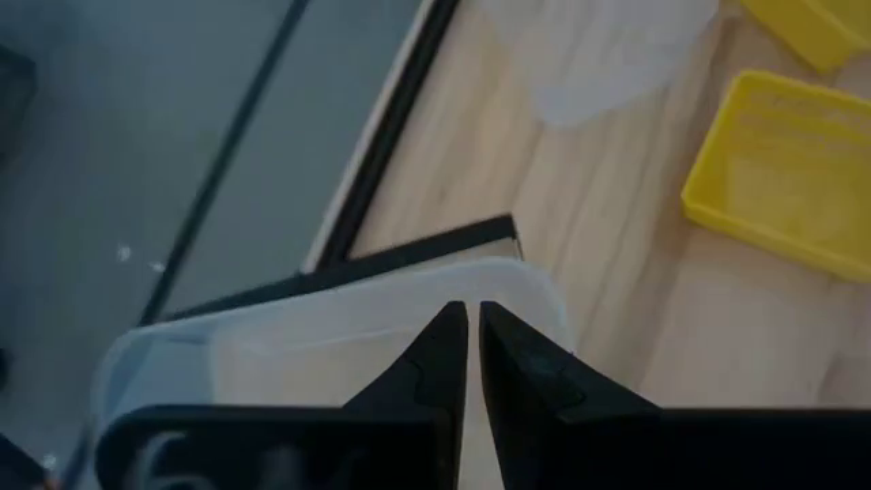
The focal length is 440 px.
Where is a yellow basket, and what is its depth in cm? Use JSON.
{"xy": [779, 184], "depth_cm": 34.3}
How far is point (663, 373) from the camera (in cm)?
33.4
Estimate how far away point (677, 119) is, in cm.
37.4
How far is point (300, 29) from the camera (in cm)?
164.1
